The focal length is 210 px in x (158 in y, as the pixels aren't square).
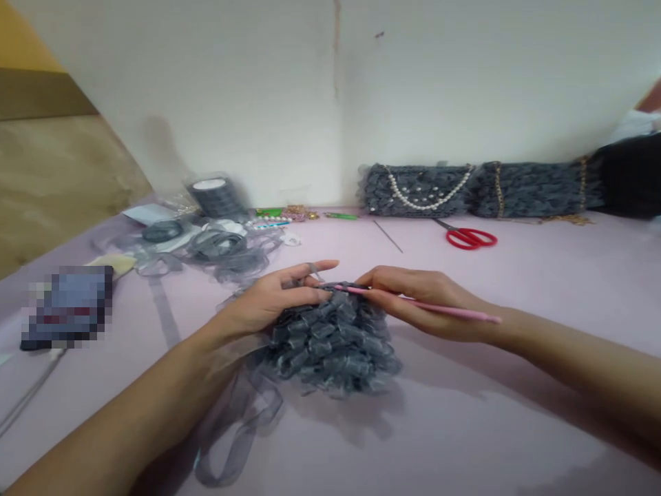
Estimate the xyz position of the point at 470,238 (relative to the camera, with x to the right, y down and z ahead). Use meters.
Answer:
(0.268, -0.023, 0.439)

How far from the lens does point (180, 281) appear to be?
0.355 metres

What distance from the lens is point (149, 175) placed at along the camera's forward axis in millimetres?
489

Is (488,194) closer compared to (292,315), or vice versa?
(292,315)

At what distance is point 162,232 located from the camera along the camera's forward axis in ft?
1.490

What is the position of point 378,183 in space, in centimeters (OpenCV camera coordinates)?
(10.0, -18.1, 46.9)

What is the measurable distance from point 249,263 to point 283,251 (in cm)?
7.4

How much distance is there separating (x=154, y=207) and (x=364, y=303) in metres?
0.627

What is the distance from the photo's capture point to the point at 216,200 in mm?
467

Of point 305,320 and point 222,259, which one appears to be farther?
point 222,259

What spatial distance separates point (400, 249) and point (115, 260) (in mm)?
557

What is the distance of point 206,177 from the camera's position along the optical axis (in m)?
0.486

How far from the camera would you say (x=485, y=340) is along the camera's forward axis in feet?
0.599

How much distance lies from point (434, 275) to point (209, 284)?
0.344 m

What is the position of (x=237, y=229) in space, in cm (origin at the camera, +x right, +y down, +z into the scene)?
(-20.0, -5.3, 44.4)

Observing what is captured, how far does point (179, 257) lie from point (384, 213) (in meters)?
0.457

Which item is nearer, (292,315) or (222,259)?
(292,315)

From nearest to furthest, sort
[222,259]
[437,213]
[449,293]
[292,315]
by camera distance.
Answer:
1. [449,293]
2. [292,315]
3. [222,259]
4. [437,213]

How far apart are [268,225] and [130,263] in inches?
11.50

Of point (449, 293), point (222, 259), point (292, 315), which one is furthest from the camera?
point (222, 259)

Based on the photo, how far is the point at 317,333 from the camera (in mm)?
168

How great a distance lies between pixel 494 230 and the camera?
0.467 metres

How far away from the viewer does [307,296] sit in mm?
191
